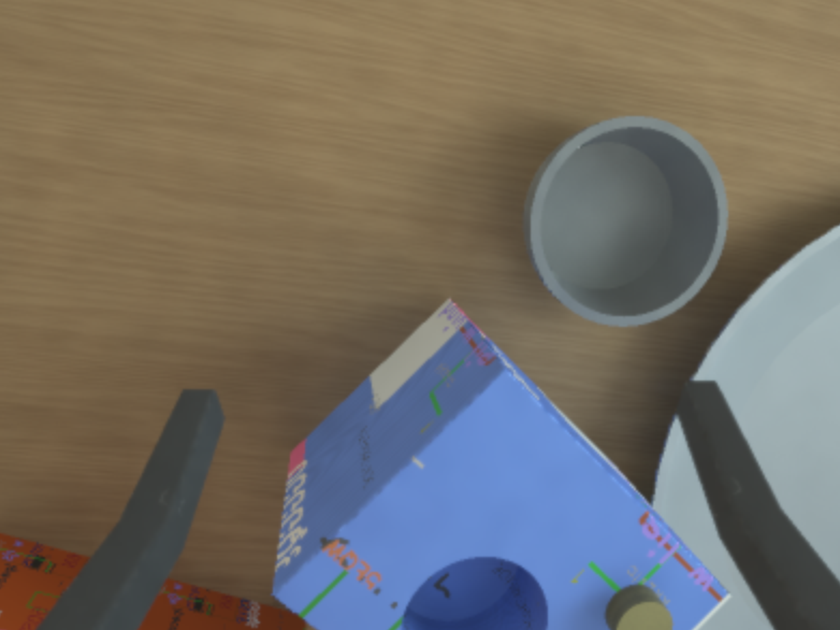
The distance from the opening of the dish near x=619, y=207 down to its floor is 2.3 cm.
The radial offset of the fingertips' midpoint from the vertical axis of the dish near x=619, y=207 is 7.9 cm.
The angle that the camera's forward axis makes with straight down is 16°.
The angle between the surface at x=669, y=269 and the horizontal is 75°.
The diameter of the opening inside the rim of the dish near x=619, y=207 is 6.3 cm.
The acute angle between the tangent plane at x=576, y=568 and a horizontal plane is 0°.
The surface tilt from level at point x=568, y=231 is 0°.
